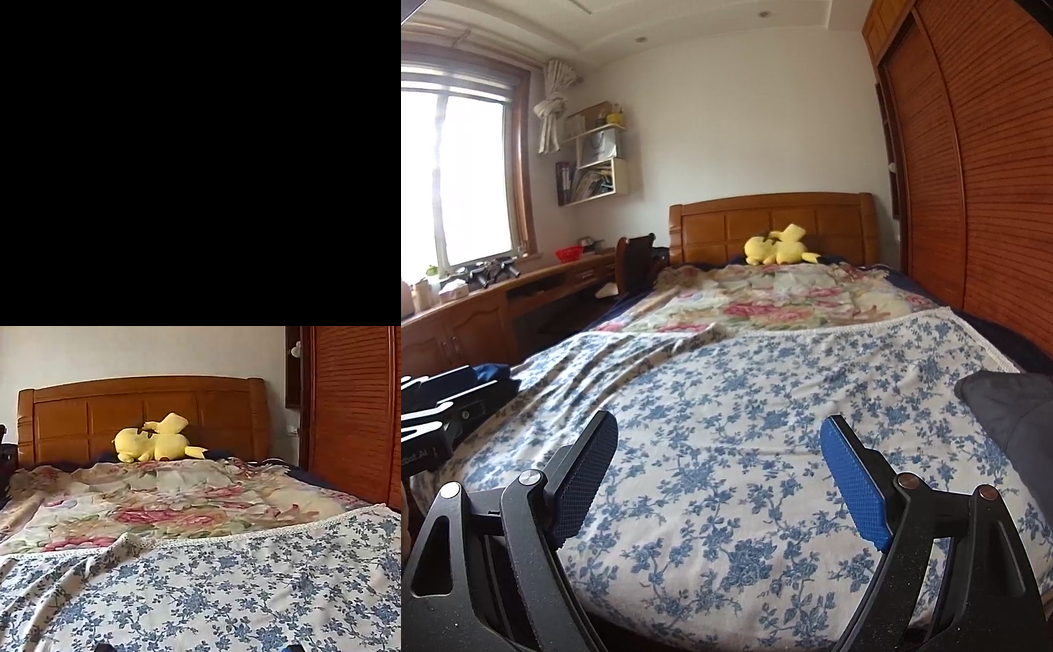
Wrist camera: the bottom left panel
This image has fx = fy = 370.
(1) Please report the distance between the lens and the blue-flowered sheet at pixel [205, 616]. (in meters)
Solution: The blue-flowered sheet at pixel [205, 616] sits about 0.601 m away.
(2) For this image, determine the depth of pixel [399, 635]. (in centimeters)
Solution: About 50.8 cm.
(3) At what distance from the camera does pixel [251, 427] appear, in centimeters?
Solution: It's 218.2 cm away.
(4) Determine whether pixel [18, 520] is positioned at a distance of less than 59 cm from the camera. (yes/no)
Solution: No
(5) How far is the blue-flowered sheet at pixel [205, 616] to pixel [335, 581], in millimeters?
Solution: They're about 290 mm apart.
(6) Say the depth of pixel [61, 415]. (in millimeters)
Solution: Roughly 1958 mm from the viewpoint.
